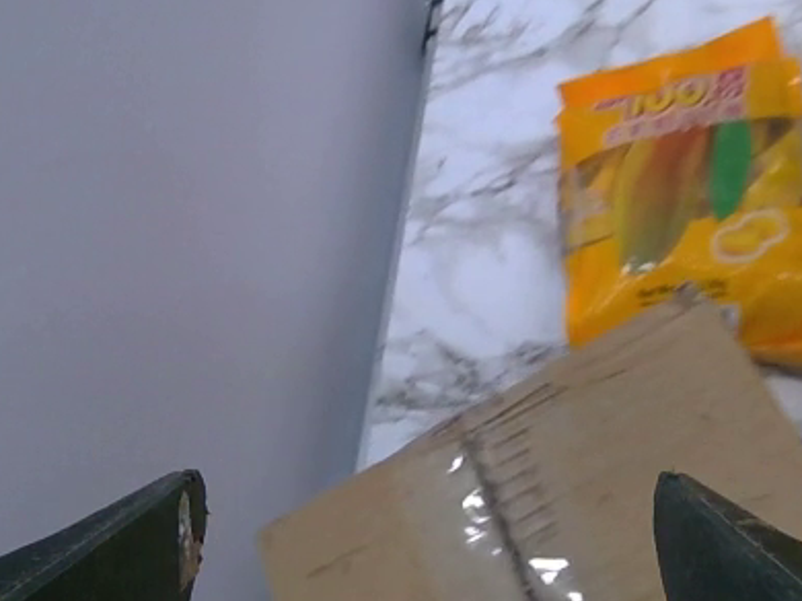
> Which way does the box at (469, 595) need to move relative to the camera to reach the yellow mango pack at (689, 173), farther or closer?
Farther.
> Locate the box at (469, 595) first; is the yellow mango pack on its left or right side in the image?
Right.
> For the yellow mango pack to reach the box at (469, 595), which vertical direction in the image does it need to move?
Down.
